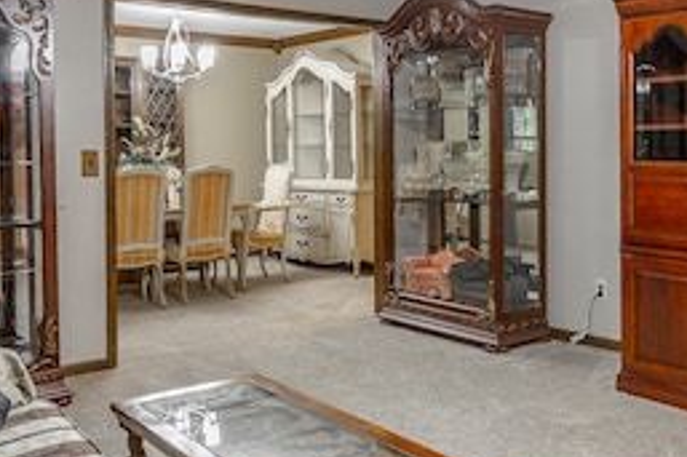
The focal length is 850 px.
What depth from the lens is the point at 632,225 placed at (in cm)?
403

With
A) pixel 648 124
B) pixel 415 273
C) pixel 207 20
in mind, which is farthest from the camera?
pixel 207 20

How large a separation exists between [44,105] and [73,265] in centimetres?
93

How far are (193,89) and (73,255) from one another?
4.66 metres

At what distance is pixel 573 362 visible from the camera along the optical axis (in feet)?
15.2

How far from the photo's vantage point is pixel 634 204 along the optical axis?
4.00 metres

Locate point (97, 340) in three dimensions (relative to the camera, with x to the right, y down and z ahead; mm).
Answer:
(-1282, 589, 4928)

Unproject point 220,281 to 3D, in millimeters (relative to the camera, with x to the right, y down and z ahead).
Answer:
(-1018, 447, 7741)

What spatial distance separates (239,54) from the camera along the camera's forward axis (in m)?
9.42

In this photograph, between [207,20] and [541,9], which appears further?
[207,20]

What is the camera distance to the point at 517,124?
16.7 ft

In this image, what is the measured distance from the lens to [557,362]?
4.65 meters

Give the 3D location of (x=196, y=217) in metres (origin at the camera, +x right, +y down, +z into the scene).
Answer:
(-1.09, -0.10, 6.85)

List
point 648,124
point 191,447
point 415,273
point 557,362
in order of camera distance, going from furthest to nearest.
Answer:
point 415,273 > point 557,362 > point 648,124 > point 191,447

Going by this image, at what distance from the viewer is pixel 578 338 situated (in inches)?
197

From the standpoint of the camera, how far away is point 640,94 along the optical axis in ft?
12.9

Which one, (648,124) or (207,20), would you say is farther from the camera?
(207,20)

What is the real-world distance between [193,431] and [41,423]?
1.56 ft

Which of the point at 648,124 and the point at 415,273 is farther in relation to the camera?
the point at 415,273

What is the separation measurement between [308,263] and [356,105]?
5.74ft

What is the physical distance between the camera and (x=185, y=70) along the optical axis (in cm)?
839

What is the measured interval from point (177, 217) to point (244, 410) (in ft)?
15.4

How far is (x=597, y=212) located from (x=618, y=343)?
77 cm
